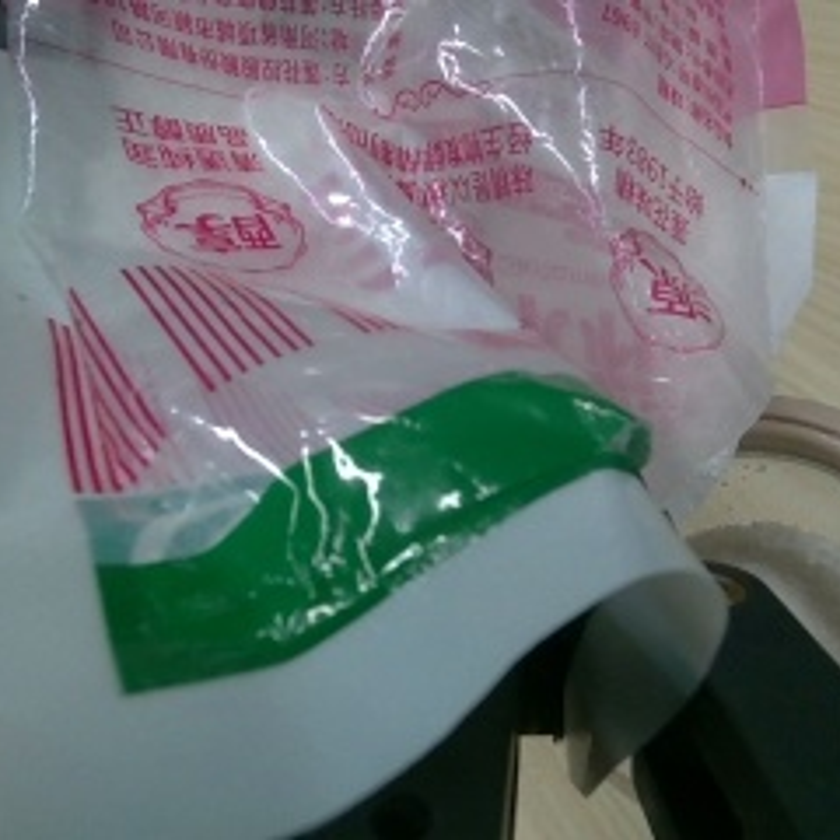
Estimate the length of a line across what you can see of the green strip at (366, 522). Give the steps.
Actual size: about 1.3 cm
Edges: (329, 448), (398, 585)
Size in the image = sqrt((398 - 329)^2 + (585 - 448)^2) = 153 px
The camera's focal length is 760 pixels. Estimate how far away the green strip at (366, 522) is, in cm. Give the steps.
Distance from the camera = focal length * actual size / size in the image = 760 * 1.3 / 153 = 6.5 cm
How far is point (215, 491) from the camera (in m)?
0.06
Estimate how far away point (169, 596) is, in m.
0.06
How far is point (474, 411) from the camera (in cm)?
6.8
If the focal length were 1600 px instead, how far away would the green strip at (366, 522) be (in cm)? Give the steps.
Distance from the camera = focal length * actual size / size in the image = 1600 * 1.3 / 153 = 13.6 cm
